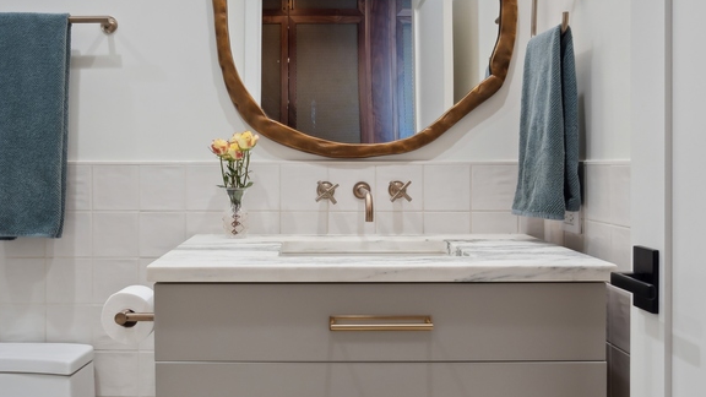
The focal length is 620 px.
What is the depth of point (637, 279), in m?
0.956
